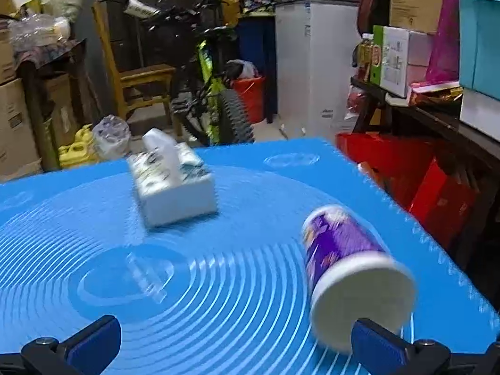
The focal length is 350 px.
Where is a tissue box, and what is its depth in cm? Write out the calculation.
Pixel: (165, 203)
Opposite edges: (136, 193), (211, 174)
Span in pixels = sqrt((211 - 136)^2 + (193 - 174)^2) = 77 px
Actual span: about 9.2 cm
Depth = focal length * actual span / span in pixels = 350 * 9.2 / 77 = 41.8 cm
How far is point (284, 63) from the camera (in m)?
1.74
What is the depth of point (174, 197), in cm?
40.7
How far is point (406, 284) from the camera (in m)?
0.23
